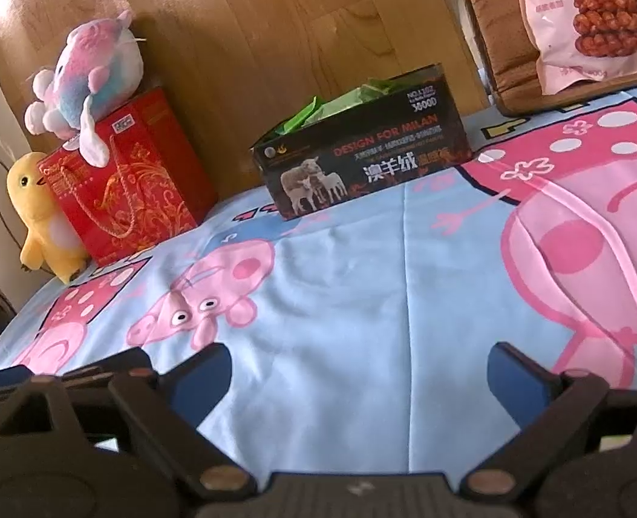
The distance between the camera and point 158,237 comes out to 60.9 cm.
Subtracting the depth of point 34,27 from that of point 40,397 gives -49.3 cm.
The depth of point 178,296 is 40.5 cm.
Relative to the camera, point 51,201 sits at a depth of 60.4 cm.
